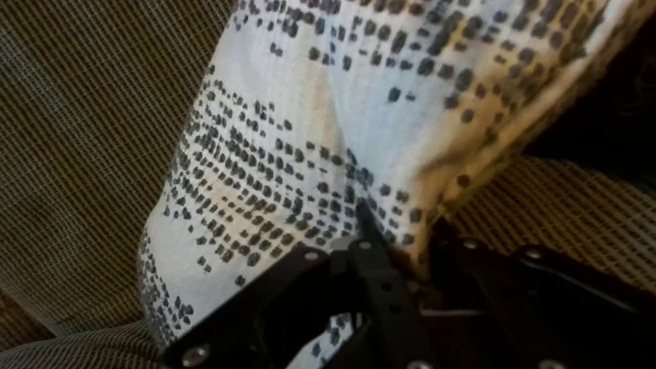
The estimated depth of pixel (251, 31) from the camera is 19.4 cm.
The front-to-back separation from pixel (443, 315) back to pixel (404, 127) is 3.2 cm.
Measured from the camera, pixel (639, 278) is 16.0 cm away.
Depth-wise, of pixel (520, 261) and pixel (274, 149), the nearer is pixel (520, 261).
